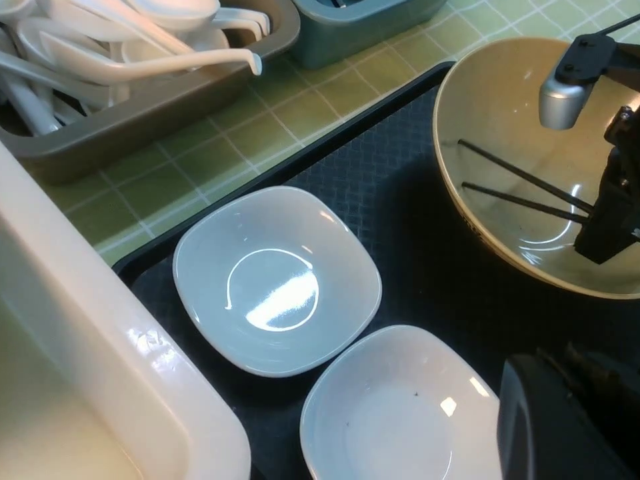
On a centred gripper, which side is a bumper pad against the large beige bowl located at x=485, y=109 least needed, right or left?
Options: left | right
left
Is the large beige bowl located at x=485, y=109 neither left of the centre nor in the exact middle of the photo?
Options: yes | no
yes
